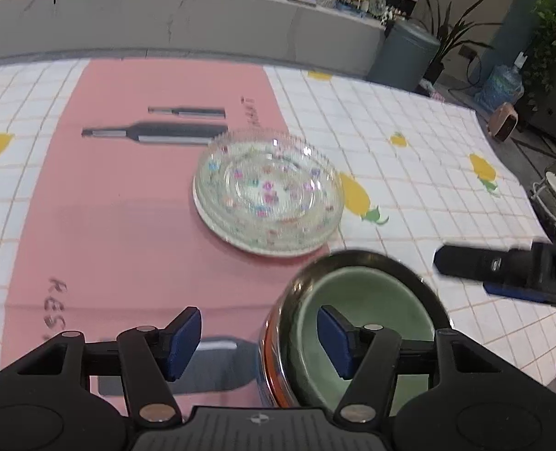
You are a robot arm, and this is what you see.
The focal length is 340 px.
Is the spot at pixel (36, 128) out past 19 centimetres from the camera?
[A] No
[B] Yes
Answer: B
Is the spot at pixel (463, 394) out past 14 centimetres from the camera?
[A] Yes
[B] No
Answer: B
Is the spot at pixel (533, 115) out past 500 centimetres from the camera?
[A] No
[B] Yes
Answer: A
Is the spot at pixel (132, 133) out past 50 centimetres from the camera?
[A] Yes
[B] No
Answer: B
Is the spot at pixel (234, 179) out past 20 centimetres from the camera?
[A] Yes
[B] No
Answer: A
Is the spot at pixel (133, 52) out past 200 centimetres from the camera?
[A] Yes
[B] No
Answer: B
